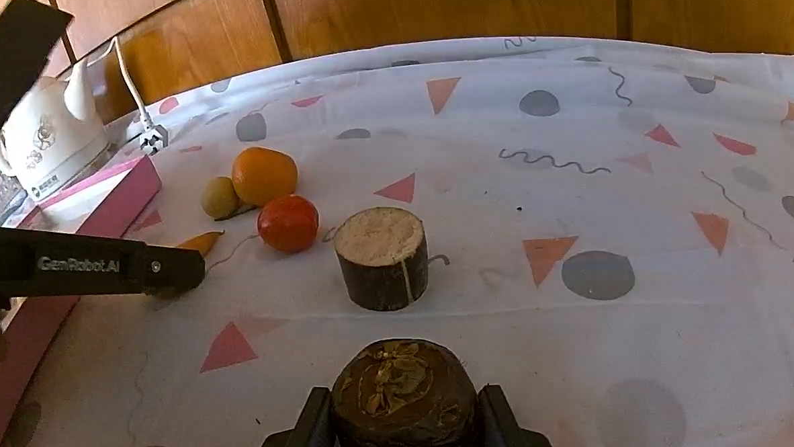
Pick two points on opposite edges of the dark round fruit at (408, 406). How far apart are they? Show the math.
Real span: about 3.8 cm
Endpoints: (333, 417), (477, 397)
Span in pixels = sqrt((477 - 333)^2 + (417 - 397)^2) = 145 px
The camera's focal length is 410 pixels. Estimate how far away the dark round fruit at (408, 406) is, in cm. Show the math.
Depth = focal length * real span / span in pixels = 410 * 3.8 / 145 = 10.7 cm
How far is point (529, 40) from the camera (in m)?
0.350
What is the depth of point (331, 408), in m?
0.107
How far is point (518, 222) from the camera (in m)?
0.184
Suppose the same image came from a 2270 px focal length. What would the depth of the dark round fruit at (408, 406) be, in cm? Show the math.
Depth = focal length * real span / span in pixels = 2270 * 3.8 / 145 = 59.5 cm
